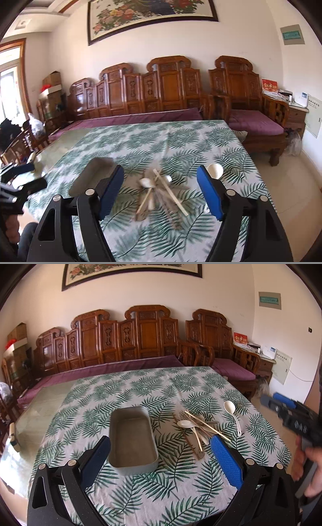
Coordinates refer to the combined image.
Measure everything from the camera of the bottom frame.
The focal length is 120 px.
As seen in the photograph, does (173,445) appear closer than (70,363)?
Yes

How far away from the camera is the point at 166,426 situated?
409mm

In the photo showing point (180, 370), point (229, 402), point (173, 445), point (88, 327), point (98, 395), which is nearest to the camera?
point (173, 445)

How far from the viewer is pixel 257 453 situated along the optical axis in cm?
29.1

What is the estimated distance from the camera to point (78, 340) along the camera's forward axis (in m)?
1.12

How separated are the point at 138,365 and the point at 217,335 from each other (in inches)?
44.14

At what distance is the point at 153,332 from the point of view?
1261 mm

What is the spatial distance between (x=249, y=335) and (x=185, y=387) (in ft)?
6.11

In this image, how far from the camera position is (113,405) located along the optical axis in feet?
1.62

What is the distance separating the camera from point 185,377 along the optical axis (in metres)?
0.71

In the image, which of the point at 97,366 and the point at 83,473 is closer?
the point at 83,473

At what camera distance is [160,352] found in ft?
4.47

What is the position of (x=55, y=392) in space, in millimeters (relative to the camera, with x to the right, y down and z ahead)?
(-703, -59, 598)

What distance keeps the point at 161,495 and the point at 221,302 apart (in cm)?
200.9

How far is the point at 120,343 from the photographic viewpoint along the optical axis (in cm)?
124.6

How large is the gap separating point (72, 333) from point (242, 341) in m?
2.32

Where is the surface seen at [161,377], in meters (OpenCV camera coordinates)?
(0.005, -0.136, 0.701)
